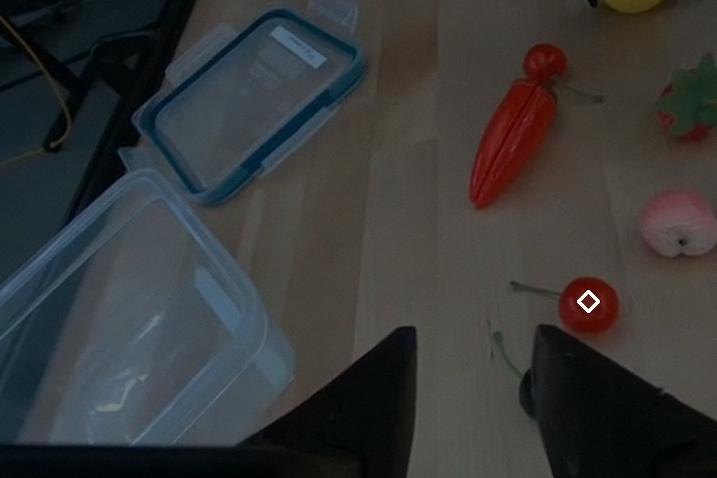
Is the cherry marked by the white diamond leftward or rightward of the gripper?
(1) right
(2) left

1

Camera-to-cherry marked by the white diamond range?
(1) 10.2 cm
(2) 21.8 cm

2

